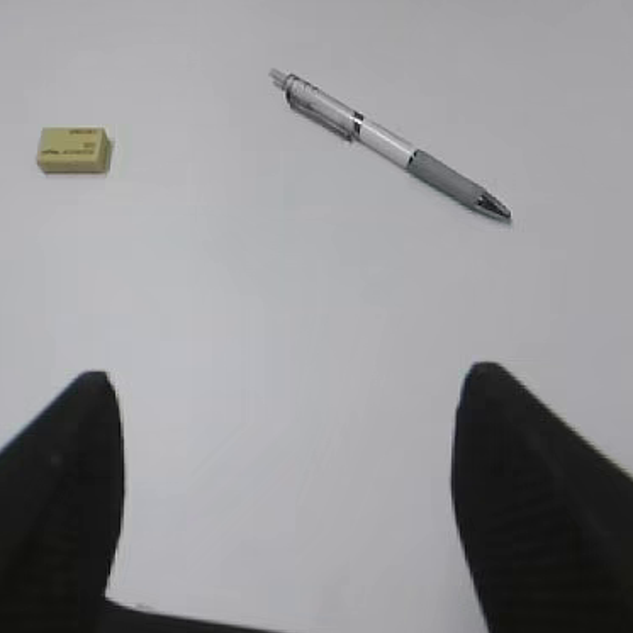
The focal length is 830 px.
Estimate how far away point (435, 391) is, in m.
0.355
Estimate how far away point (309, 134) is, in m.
0.424
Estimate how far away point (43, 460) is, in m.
0.091
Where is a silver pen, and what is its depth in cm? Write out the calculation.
Location: (308, 99)
Edges: (272, 79), (510, 217)
Apparent size = √((510 − 272)² + (217 − 79)²) = 275 px
Physical size ≈ 14.4 cm
Distance = focal length × physical size ÷ apparent size = 830 × 14.4 ÷ 275 = 43.5 cm
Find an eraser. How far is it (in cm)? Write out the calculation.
Location: (67, 150)
Edges: (39, 151), (111, 151)
Apparent size = 111 − 39 = 72 px
Physical size ≈ 3.5 cm
Distance = focal length × physical size ÷ apparent size = 830 × 3.5 ÷ 72 = 40.3 cm
